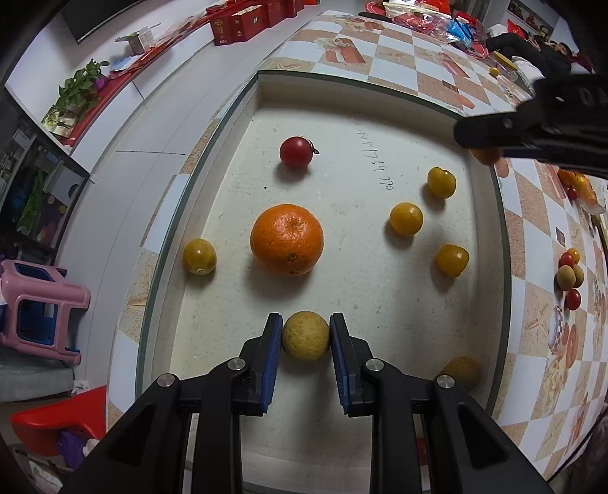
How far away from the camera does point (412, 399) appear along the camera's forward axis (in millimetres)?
64

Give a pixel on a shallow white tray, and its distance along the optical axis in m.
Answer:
[266,87], 0.167 m

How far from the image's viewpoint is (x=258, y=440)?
0.371ft

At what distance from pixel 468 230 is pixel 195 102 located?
53.23 inches

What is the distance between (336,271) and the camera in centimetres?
14.0

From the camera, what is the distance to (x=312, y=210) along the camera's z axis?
15.0 cm

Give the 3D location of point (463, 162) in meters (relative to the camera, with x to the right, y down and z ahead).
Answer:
(0.146, -0.090, 0.169)

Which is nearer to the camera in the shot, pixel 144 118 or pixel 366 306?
pixel 366 306

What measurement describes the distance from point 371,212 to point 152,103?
1599 mm

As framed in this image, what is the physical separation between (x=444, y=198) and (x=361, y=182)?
6.9 centimetres

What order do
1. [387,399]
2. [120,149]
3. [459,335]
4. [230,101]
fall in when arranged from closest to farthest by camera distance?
1. [387,399]
2. [459,335]
3. [230,101]
4. [120,149]

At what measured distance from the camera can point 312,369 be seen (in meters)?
0.12

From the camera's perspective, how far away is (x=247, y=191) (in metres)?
0.15

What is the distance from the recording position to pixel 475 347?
0.12 metres

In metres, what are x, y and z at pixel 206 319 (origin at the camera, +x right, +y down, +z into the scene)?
(-0.062, 0.037, 0.133)

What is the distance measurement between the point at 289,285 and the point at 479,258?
0.14 metres

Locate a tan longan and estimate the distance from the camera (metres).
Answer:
(460, 372), 0.107 metres

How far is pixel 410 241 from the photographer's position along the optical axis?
0.15 metres

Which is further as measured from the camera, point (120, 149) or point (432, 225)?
point (120, 149)

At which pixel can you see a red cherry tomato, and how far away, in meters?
(296,152), 0.142 meters
